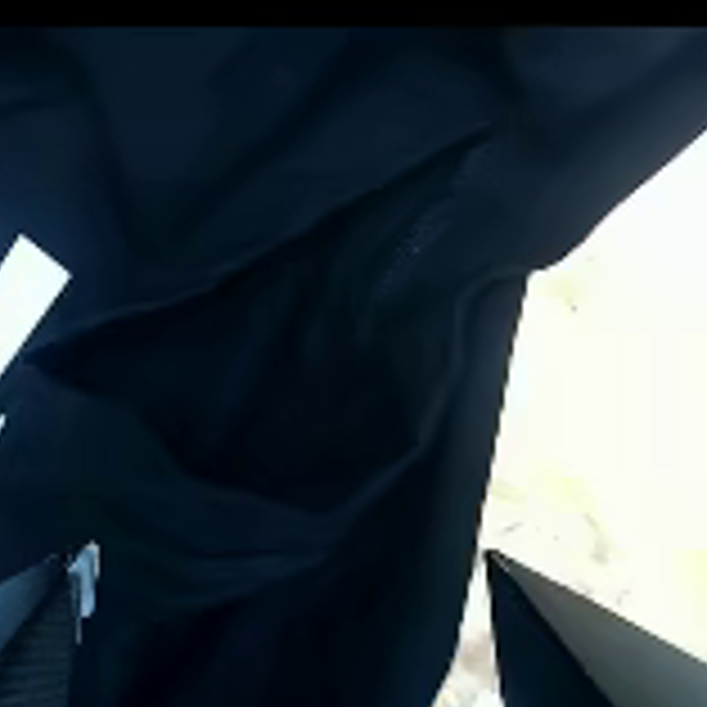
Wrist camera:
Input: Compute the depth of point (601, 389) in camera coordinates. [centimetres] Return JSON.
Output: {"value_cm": 26.7}
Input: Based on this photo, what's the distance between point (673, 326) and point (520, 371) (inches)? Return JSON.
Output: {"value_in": 1.5}
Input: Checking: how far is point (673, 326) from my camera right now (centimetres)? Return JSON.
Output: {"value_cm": 26.1}
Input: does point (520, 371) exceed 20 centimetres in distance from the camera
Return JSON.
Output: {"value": true}
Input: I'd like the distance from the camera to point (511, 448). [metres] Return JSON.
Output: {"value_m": 0.273}
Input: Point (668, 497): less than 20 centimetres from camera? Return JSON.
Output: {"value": false}
